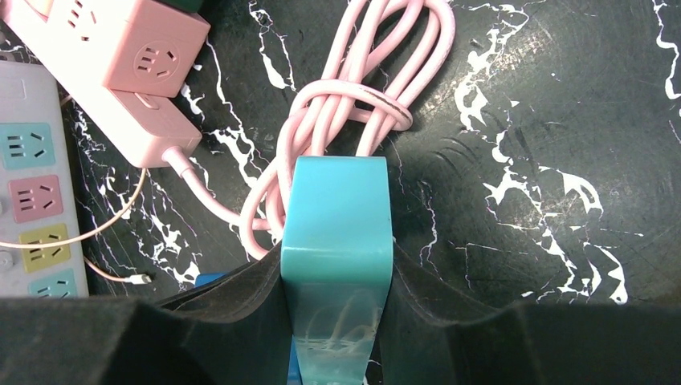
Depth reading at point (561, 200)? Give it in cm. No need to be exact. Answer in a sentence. It's about 19 cm away.
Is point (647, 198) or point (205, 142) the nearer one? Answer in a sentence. Point (647, 198) is closest.
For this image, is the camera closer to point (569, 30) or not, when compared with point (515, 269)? yes
